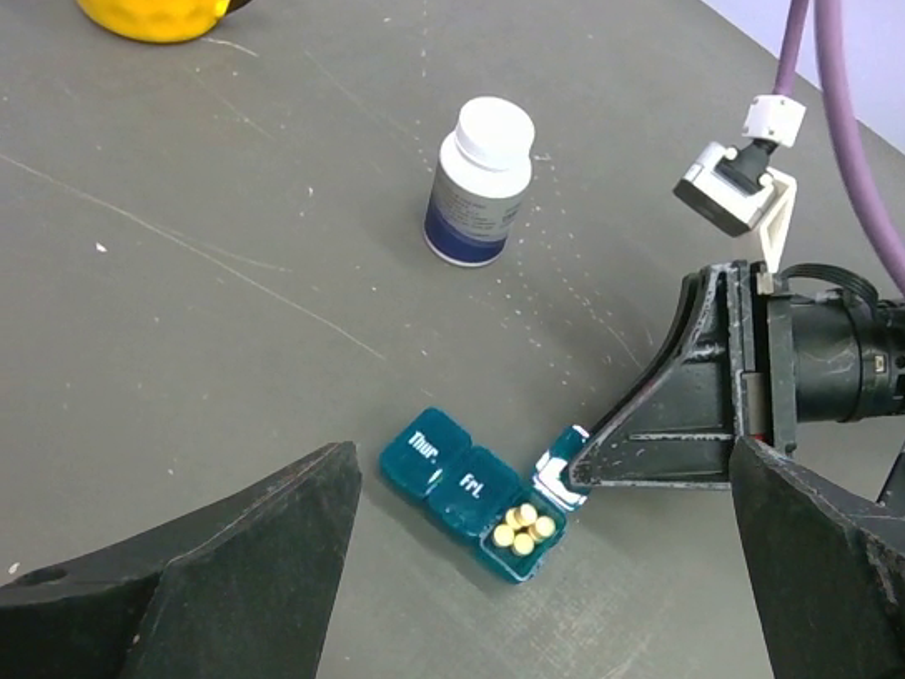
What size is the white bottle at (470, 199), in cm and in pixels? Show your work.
Actual size ≈ 9.7 cm
Endpoints: (446, 261), (510, 101)
Apparent size = √((510 − 446)² + (261 − 101)²) = 172 px
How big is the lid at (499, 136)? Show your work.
Actual size ≈ 3.9 cm
Endpoints: (459, 116), (529, 151)
Apparent size = √((529 − 459)² + (151 − 116)²) = 78 px
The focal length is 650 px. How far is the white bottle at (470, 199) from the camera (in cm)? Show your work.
Distance = focal length × actual size ÷ apparent size = 650 × 9.7 ÷ 172 = 36.7 cm
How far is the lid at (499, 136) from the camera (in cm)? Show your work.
Distance = focal length × actual size ÷ apparent size = 650 × 3.9 ÷ 78 = 32.5 cm
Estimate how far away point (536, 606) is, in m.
0.303
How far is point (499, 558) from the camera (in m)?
0.292
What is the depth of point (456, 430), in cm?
31.0
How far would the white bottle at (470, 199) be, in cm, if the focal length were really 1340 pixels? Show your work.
Distance = focal length × actual size ÷ apparent size = 1340 × 9.7 ÷ 172 = 75.6 cm
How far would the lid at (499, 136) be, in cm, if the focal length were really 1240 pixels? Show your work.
Distance = focal length × actual size ÷ apparent size = 1240 × 3.9 ÷ 78 = 62.0 cm
